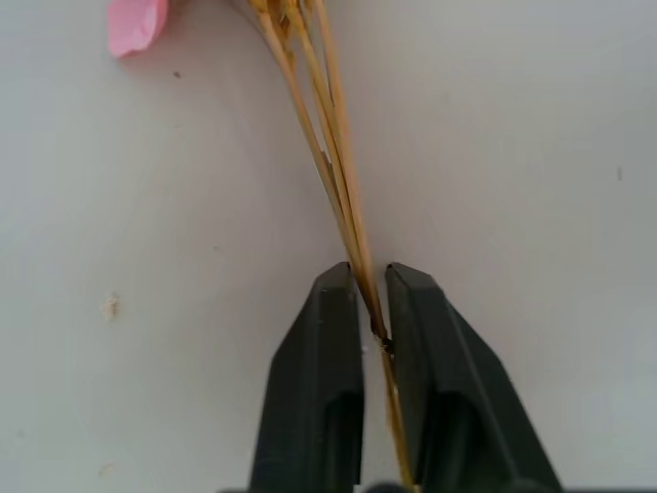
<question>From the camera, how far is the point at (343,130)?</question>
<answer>The camera is 8.7 cm from the point at (343,130).</answer>
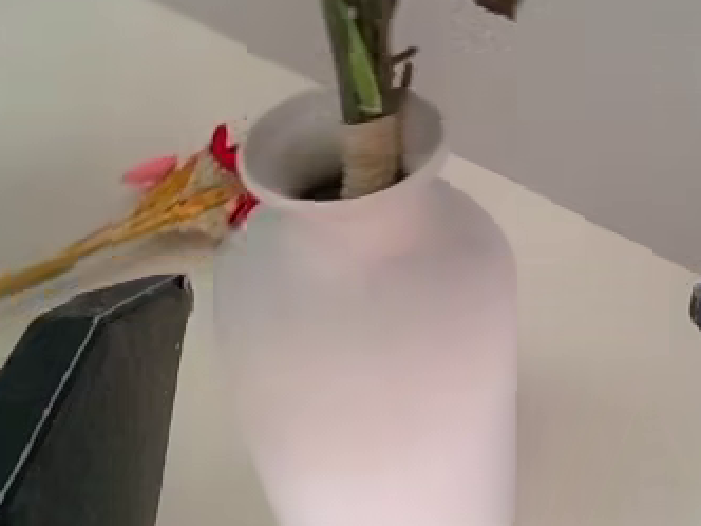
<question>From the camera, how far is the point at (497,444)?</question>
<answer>The camera is 22.0 cm from the point at (497,444).</answer>
